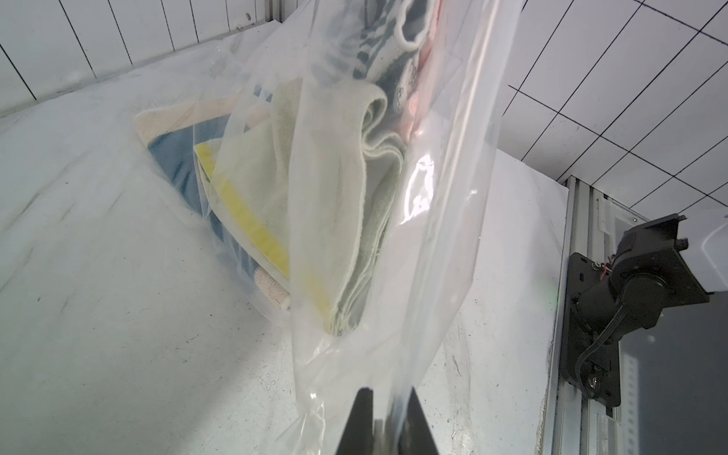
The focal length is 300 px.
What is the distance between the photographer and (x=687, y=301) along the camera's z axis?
0.946 feet

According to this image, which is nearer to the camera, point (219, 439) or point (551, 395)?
point (219, 439)

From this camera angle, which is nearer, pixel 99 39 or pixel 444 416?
pixel 444 416

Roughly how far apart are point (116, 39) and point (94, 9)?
0.04 metres

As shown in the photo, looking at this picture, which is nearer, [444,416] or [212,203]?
[444,416]

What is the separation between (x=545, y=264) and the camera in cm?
43.6

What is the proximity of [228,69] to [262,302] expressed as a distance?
15.49 inches

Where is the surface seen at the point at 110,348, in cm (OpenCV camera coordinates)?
(-21.2, 9.5, 25.9)

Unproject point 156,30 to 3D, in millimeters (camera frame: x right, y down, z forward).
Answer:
(-335, -298, 496)

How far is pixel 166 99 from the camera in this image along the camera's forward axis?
1.408 ft

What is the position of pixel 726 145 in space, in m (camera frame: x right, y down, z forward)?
(0.566, -0.120, 0.458)

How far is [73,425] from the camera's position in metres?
0.23

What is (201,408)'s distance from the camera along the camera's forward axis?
25.1 cm

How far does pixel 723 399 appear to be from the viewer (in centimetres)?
37.1

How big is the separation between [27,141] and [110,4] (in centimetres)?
22.9

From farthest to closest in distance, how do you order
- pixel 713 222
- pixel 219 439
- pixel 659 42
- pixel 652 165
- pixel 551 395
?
pixel 652 165 > pixel 659 42 > pixel 551 395 > pixel 713 222 > pixel 219 439

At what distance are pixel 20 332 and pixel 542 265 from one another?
56.5cm

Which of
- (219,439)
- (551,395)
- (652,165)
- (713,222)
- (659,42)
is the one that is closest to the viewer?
(219,439)

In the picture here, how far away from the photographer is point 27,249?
28.5cm

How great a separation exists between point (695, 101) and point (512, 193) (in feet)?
0.94

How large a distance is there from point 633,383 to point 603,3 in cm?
49.0

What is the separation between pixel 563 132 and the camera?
557 mm

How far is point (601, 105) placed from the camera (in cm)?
50.6
